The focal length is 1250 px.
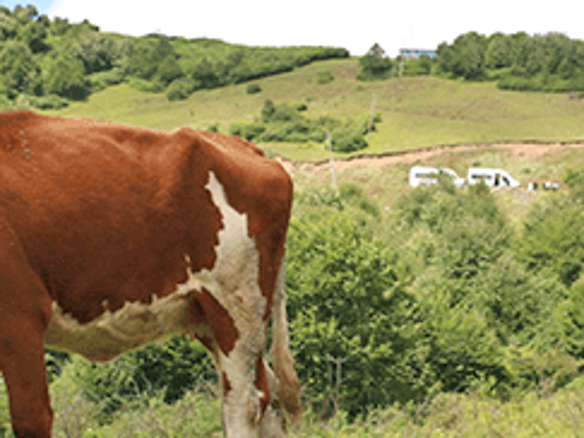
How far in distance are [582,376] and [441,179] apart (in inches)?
1224

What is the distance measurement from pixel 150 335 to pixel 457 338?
15.4 m

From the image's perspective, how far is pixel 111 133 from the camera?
10251mm

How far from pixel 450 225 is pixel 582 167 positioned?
30367 millimetres

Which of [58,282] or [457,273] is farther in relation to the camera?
[457,273]

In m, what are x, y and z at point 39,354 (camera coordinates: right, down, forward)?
(-1.83, 0.99, 9.06)

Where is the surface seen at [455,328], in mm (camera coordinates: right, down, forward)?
(3292, 2207, 24963)

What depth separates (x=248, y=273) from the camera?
10.4m

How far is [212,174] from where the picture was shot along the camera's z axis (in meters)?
10.4

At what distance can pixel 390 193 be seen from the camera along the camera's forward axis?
6133cm

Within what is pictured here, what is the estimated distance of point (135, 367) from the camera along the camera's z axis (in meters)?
22.6

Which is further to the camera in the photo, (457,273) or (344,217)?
(457,273)

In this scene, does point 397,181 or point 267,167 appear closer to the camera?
point 267,167

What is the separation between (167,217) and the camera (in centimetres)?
993

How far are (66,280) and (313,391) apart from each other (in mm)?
12657

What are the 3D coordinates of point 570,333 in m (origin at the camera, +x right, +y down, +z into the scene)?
(6.49, 2.66, 28.78)

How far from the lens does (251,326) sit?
10.4m

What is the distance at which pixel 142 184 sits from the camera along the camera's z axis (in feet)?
32.4

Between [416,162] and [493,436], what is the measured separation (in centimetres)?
5449

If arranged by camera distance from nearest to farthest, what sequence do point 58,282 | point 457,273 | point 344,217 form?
point 58,282 → point 344,217 → point 457,273

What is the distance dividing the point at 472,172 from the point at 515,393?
42175 millimetres

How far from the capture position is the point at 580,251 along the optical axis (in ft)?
125

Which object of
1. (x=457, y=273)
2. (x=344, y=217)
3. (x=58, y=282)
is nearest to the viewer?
(x=58, y=282)
